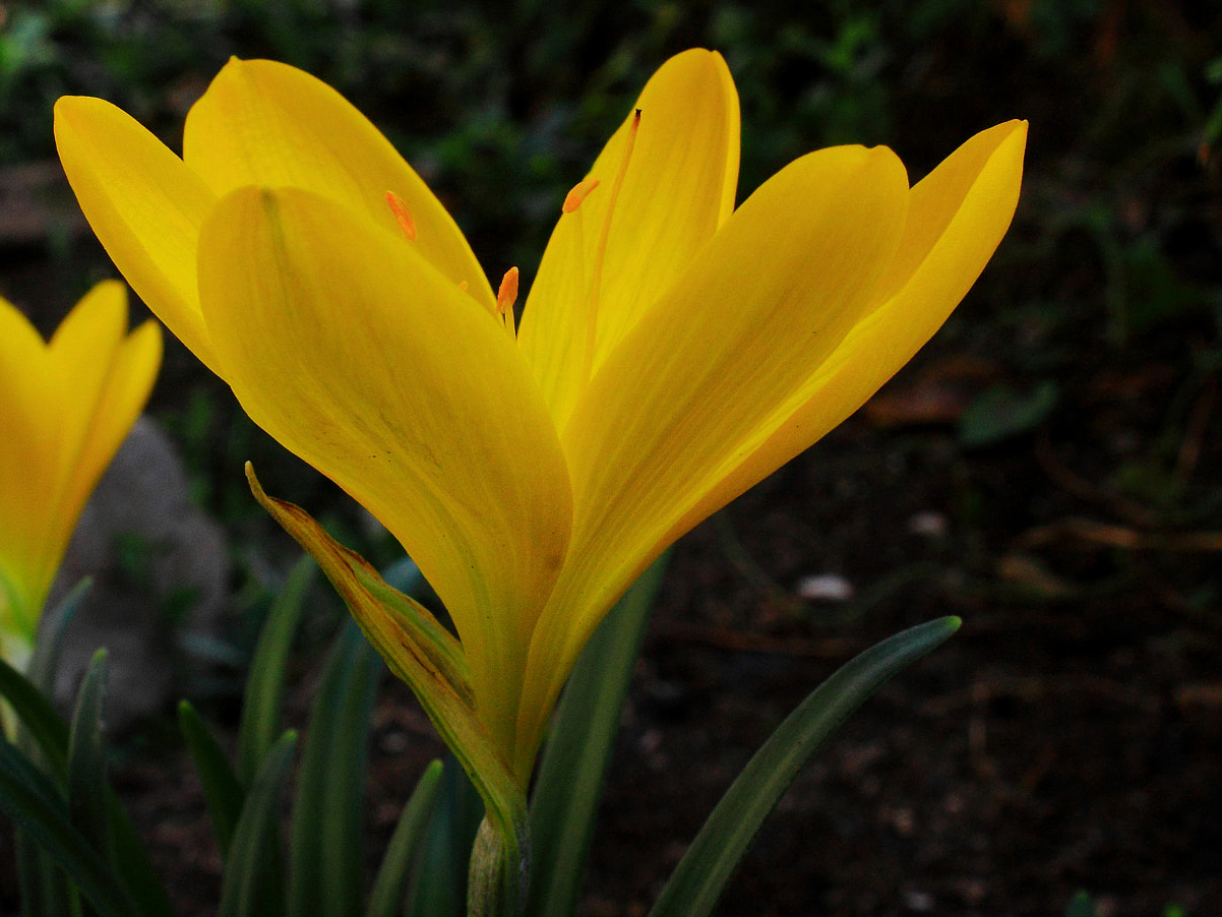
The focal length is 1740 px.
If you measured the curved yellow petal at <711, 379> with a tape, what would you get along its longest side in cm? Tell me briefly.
I'd put the curved yellow petal at <711, 379> at 4 centimeters.
